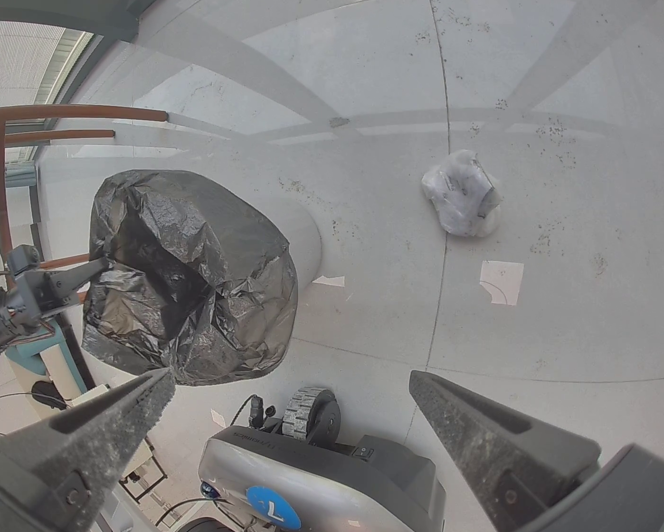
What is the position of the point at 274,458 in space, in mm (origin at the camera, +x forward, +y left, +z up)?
(302, 75, -285)

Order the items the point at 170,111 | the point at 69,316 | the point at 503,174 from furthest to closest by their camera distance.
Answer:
the point at 69,316
the point at 170,111
the point at 503,174

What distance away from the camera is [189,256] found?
0.557ft

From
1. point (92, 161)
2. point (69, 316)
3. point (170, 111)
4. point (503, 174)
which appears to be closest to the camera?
point (503, 174)

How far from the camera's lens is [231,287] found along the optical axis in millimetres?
176

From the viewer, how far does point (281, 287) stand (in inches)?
8.52

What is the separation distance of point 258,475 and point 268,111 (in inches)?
23.32

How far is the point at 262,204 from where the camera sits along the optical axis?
0.43 metres

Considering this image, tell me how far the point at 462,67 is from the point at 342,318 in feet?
1.41

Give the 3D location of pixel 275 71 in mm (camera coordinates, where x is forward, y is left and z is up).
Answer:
(349, 89, 338)

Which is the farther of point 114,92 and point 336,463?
point 114,92

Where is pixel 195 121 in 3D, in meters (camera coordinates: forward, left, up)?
(0.431, 0.287, 0.313)

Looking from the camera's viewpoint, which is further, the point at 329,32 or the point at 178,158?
the point at 178,158

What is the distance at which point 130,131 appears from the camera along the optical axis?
515mm

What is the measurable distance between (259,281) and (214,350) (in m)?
0.08

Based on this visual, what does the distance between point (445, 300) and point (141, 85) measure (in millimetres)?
901

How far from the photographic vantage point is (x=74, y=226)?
0.86 m

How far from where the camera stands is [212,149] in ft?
1.43

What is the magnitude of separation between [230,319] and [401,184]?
0.946ft

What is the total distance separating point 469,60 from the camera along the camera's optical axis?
0.838 ft

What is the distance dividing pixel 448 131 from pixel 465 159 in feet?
0.31

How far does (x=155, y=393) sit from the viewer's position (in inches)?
2.77

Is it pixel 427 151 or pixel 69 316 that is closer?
pixel 427 151
